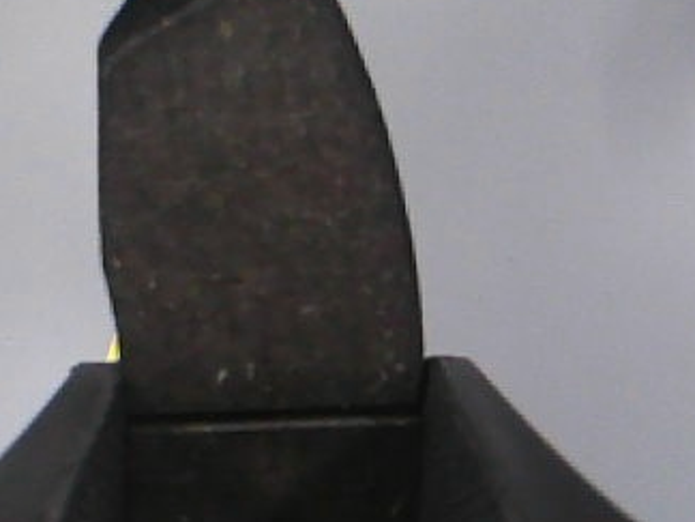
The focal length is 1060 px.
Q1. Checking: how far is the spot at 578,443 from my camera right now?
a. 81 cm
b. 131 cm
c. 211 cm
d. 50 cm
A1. b.

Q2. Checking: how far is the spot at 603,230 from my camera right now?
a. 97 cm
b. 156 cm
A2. b.

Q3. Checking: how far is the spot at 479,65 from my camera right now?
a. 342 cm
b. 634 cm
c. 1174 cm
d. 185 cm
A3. d.

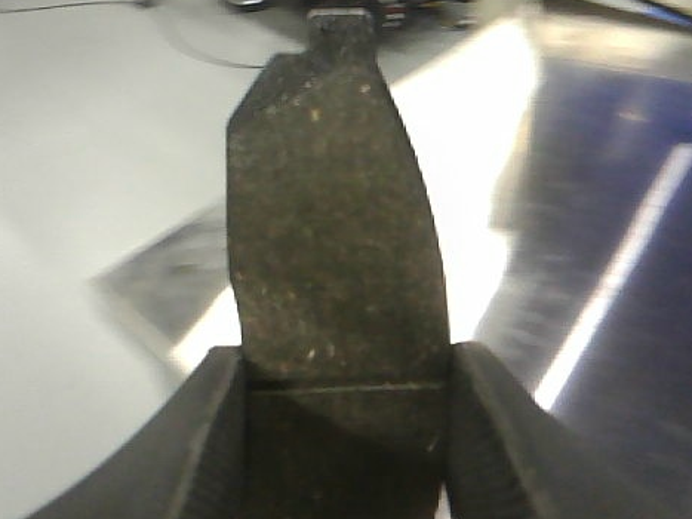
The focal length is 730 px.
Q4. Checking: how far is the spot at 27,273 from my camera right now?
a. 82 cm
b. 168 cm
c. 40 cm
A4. b.

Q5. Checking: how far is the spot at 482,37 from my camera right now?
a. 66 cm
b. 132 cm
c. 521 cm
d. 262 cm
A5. a.

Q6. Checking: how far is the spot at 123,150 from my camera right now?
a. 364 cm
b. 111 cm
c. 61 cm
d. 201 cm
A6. d.

